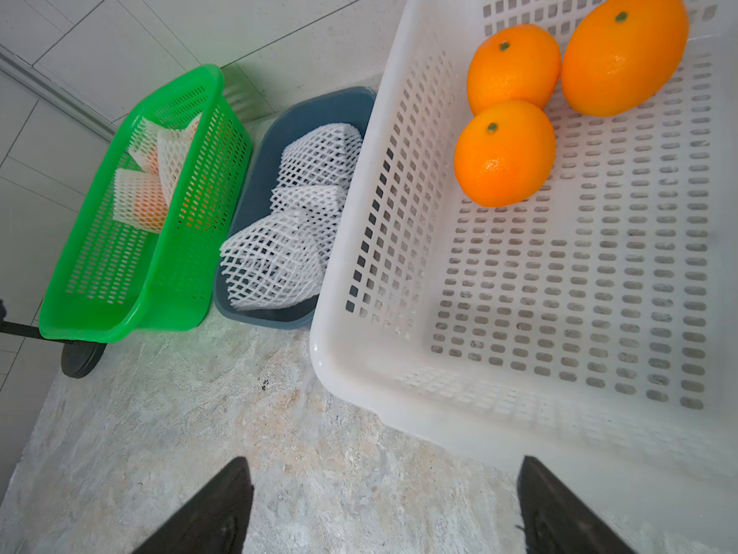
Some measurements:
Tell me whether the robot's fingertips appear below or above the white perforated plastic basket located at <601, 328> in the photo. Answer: Below
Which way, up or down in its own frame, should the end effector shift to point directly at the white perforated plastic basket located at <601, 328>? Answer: Down
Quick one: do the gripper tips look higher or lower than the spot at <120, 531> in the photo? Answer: Higher
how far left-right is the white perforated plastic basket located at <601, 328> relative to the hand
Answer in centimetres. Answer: Right 15.3 centimetres
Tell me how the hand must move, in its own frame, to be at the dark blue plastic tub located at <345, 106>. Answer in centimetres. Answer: Left 4.1 centimetres, up 10.6 centimetres, forward 32.7 centimetres
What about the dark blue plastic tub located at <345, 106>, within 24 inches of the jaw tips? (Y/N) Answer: Y
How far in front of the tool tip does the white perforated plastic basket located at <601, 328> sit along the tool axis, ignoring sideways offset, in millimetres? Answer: About 123 millimetres
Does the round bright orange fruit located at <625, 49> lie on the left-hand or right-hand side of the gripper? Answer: Right
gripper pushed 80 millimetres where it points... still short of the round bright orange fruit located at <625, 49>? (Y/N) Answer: Y
